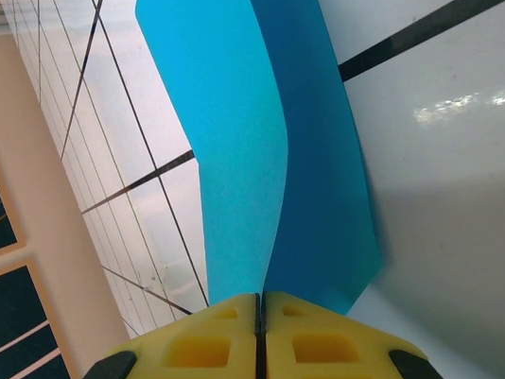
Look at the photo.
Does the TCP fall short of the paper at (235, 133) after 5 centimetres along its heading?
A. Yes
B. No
B. No

